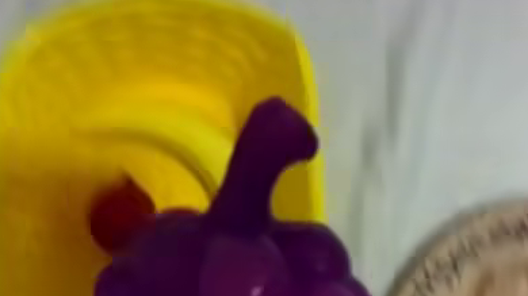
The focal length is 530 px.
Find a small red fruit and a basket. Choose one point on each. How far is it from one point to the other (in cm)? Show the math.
Small red fruit: at (121, 211), depth ≈ 35.8 cm
Basket: at (37, 211), depth ≈ 33.3 cm
Difference in the image plane ≈ 5.3 cm
Depth difference = 35.8 - 33.3 = 2.5 cm
Total distance = √(difference in the image plane² + depth difference²) = √(5.3² + 2.5²) = 5.9 cm
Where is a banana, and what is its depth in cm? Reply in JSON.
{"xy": [188, 139], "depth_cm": 38.3}
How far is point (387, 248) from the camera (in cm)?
38.3
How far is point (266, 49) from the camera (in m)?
0.332
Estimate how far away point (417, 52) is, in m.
0.421
